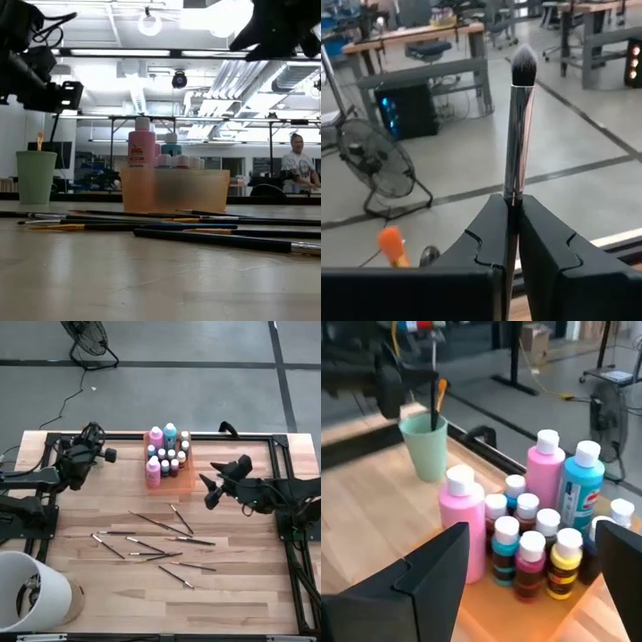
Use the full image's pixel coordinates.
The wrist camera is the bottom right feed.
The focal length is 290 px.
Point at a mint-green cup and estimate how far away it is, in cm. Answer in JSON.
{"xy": [424, 446], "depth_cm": 49.3}
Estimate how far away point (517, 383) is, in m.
3.323
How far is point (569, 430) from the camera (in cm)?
256.8
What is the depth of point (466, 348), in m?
4.122
